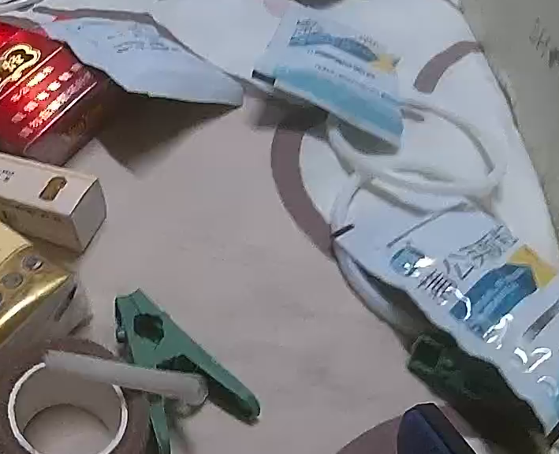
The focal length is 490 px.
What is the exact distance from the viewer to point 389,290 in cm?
15.5

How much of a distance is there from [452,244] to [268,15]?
183 mm

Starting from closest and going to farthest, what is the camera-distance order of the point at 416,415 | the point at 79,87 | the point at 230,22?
the point at 416,415 < the point at 79,87 < the point at 230,22

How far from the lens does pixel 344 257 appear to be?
0.536 feet

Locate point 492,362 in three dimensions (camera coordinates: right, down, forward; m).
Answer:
(0.062, 0.036, 0.126)

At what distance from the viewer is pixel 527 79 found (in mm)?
231

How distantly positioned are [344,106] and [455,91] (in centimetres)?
9.1

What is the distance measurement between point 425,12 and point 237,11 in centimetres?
14.1

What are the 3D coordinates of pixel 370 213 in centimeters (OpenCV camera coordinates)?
(3.4, -0.5, 17.8)

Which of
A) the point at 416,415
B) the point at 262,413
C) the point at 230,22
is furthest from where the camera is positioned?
the point at 230,22

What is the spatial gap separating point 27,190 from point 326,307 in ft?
0.34

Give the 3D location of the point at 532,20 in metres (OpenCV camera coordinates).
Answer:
(0.140, -0.111, 0.221)

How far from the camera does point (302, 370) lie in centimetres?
14.0

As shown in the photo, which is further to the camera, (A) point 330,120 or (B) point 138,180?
(A) point 330,120

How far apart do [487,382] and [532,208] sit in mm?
104

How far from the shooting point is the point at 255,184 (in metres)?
0.18

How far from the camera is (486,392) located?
0.13m

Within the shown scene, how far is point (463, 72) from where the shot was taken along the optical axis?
0.27 metres

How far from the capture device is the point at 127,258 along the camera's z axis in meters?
0.15

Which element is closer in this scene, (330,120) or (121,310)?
(121,310)

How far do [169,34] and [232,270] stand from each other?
0.16 metres

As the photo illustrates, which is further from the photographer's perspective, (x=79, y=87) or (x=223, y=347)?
(x=79, y=87)

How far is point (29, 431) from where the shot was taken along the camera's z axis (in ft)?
0.37
